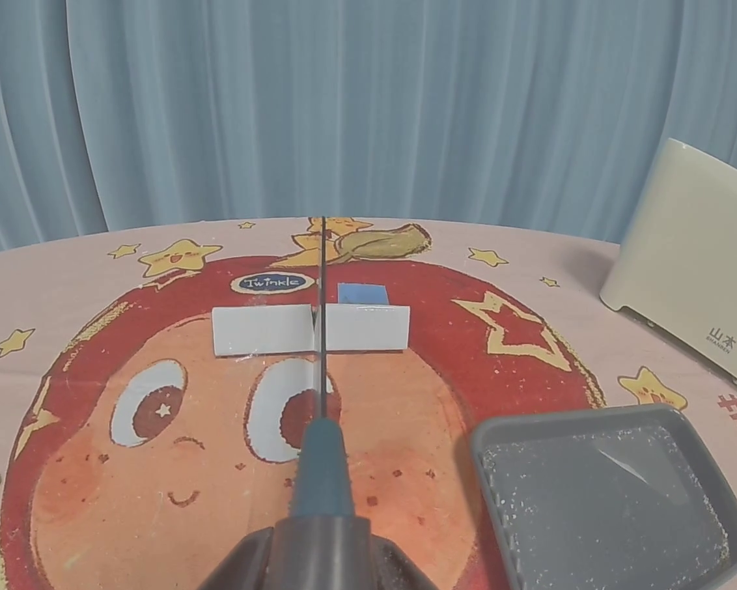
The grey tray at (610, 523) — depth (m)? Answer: about 0.115 m
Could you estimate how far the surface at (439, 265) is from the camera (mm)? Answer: about 318 mm
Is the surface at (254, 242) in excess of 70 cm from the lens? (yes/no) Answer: no
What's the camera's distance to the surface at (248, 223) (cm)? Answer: about 38.0 cm
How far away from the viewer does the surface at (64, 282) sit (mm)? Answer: about 257 mm
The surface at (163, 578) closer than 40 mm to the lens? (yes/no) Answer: no
